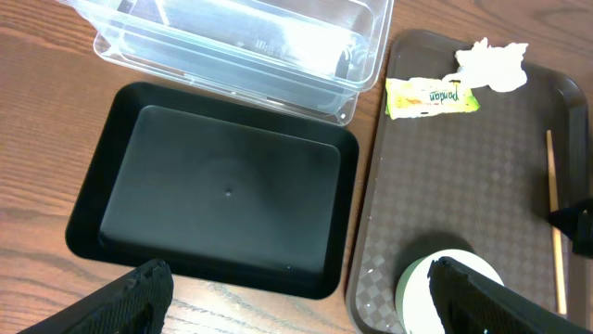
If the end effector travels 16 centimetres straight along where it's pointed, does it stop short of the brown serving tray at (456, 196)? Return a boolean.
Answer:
True
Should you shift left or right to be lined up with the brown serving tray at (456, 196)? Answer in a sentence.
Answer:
With respect to the fingers, the brown serving tray at (456, 196) is located on the right.
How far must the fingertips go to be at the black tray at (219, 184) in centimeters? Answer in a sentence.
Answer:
The straight-line distance between the gripper tips and the black tray at (219, 184) is 26.7 centimetres.
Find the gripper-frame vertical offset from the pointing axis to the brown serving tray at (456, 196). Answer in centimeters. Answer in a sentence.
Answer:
The up/down move of the end effector in its own frame that lines it up with the brown serving tray at (456, 196) is 12.9 centimetres down.
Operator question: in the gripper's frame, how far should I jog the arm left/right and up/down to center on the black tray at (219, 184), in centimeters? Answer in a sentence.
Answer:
In the tool frame, pointing the fingers straight at the black tray at (219, 184) calls for a shift of 9.2 centimetres left and 9.7 centimetres down.
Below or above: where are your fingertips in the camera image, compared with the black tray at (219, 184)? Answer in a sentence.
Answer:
The fingertips appear below the black tray at (219, 184) in the camera image.
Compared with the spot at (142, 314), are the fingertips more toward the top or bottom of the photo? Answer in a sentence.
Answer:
The fingertips are closer to the top edge than the spot at (142, 314).
